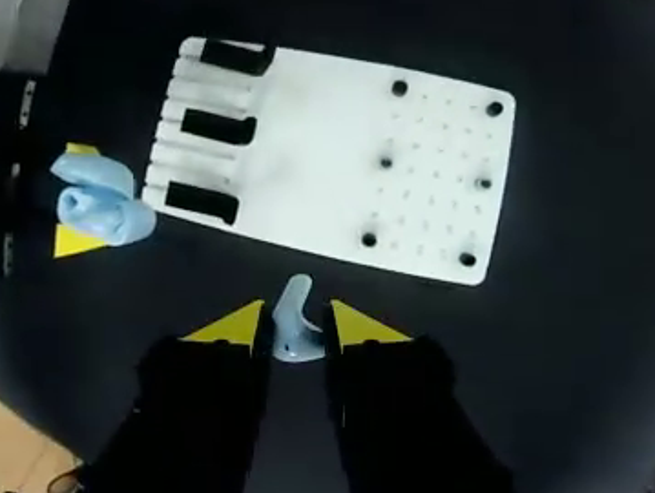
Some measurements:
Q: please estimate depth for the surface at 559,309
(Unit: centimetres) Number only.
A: 29.5
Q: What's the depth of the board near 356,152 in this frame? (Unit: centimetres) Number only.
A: 29.2
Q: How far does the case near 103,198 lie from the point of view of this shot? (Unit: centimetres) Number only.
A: 16.3
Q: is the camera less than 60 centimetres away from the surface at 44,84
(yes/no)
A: yes
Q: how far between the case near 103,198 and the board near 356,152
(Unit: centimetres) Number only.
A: 19.1
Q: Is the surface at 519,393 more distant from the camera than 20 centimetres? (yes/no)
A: yes
